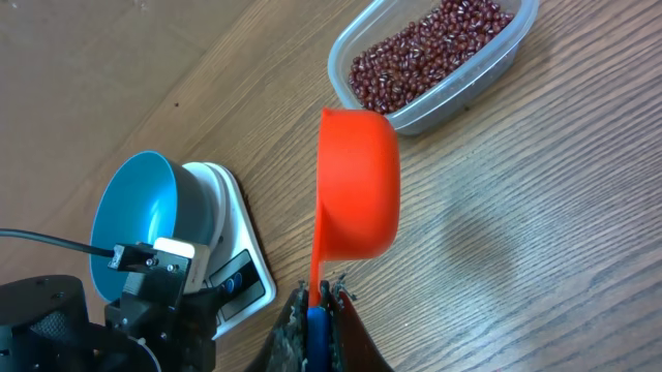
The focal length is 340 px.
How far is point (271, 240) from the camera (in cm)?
38.7
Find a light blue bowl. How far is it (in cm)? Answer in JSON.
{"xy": [155, 206], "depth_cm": 43.9}
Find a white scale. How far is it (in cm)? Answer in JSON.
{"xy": [238, 272], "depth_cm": 37.3}
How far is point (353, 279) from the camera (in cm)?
32.2
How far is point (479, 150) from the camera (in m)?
0.290
